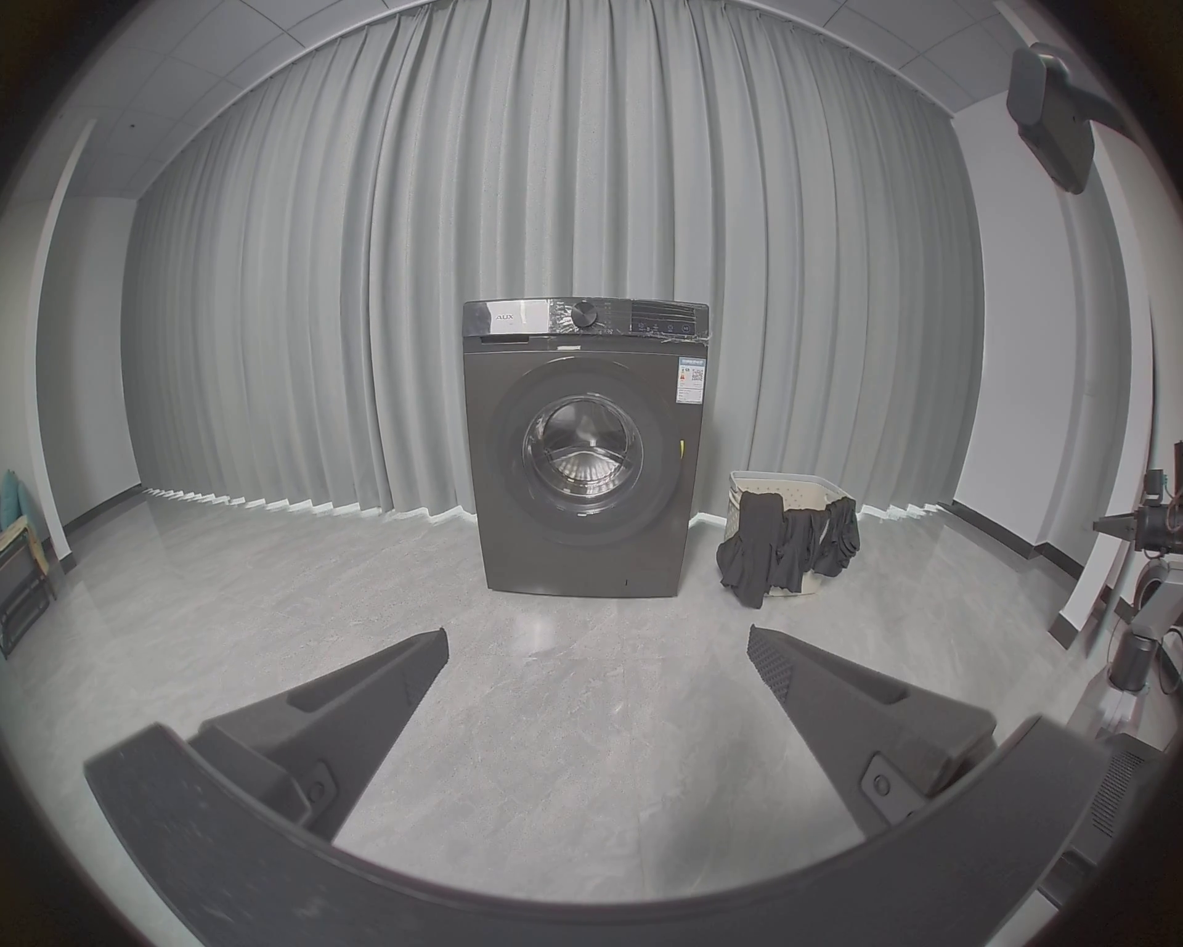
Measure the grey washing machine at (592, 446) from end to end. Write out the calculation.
Actual size: about 58.9 cm
Endpoints: (469, 444), (698, 449)
Apparent size = sqrt((698 - 469)^2 + (449 - 444)^2) = 229 px
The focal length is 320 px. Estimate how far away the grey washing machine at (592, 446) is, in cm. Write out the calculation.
Depth = focal length * actual size / apparent size = 320 * 58.9 / 229 = 82.3 cm
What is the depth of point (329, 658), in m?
0.634
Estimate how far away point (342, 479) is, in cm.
138.9
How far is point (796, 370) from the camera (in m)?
1.254
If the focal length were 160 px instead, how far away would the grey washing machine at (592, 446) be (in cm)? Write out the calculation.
Depth = focal length * actual size / apparent size = 160 * 58.9 / 229 = 41.2 cm
